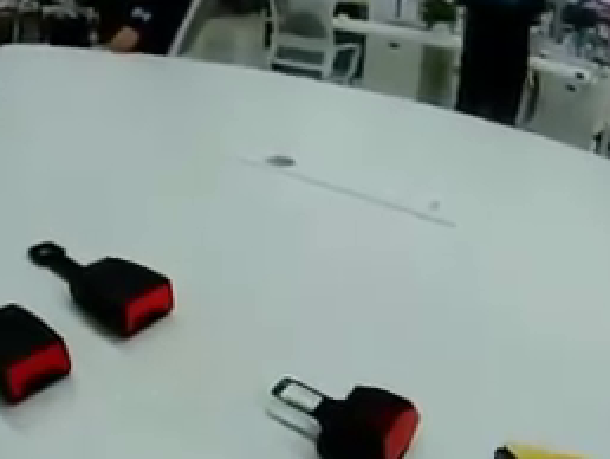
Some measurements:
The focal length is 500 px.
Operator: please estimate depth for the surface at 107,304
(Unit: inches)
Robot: 12.8
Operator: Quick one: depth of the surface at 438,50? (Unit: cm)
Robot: 304.0
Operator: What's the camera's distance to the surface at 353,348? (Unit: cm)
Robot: 35.6
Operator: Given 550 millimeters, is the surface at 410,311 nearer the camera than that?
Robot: Yes
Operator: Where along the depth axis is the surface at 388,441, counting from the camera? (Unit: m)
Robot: 0.250
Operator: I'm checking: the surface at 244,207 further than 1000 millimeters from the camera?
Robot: No
